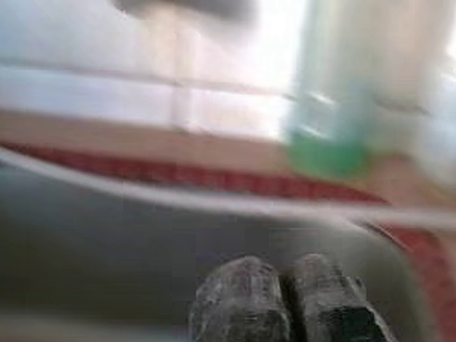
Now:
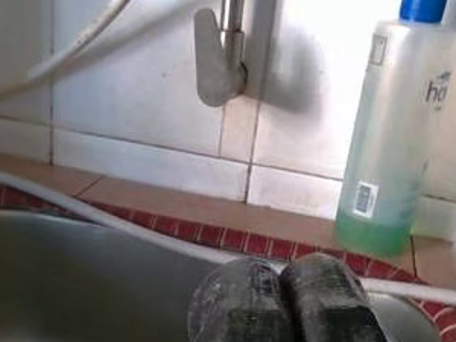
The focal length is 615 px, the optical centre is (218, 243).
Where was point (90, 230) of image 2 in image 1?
[2, 176]
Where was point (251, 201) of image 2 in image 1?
[187, 127]
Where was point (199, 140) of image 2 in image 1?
[121, 60]
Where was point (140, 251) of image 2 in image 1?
[63, 196]
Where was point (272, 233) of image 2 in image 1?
[216, 163]
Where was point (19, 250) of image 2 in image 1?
out of view
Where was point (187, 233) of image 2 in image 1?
[119, 170]
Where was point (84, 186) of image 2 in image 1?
out of view
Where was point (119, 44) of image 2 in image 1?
out of view
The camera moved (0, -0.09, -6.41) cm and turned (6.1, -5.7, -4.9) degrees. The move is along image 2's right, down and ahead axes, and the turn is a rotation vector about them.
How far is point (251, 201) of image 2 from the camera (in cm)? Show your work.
In image 1: (187, 127)
Lens distortion: small
With the camera's turn undone = (187, 127) rotated by (-6.1, 5.7, 4.9) degrees = (255, 194)
Shift in y = 194 - 201 = -7 px, too small to triangulate
Depth ≈ 56.6 cm
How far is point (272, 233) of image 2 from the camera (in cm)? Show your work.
In image 1: (216, 163)
Lens distortion: small
With the camera's turn undone = (216, 163) rotated by (-6.1, 5.7, 4.9) degrees = (281, 231)
Shift in x = 281 - 272 = 9 px, too small to triangulate
Depth ≈ 51.5 cm
